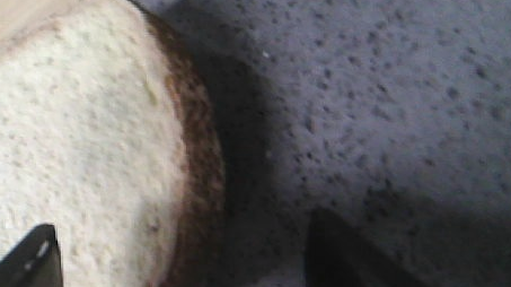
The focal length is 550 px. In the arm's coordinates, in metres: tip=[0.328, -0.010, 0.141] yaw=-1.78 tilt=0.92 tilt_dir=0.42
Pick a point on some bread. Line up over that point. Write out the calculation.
Bread: at (81, 131)
Where the gripper would land: (283, 266)
Offset right in the image ≈ -0.044 m
Offset up in the image ≈ 0.038 m
Image right, in the arm's axes = (cos(yaw), sin(yaw)) = (cos(-1.78), sin(-1.78)) = (-0.208, -0.978)
Image up, in the arm's axes = (-sin(yaw), cos(yaw)) = (0.978, -0.208)
Move = offset right × image right + offset up × image up = -0.044 × (-0.208, -0.978) + 0.038 × (0.978, -0.208) = (0.046, 0.035) m
Target = tip + move = (0.328, -0.010) + (0.046, 0.035) = (0.374, 0.025) m
Distance to move = √(0.046² + 0.035²) = 0.058 m
Lined up before moving (within 0.02 m)? 0.058 ≥ 0.02, so no
